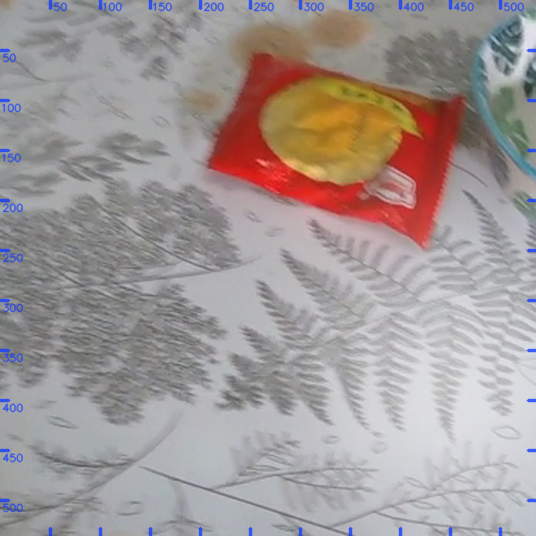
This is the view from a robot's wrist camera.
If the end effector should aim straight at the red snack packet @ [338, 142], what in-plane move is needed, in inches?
right: 1.8 / up: 0.0
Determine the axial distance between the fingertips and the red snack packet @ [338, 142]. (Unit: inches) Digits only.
7.3
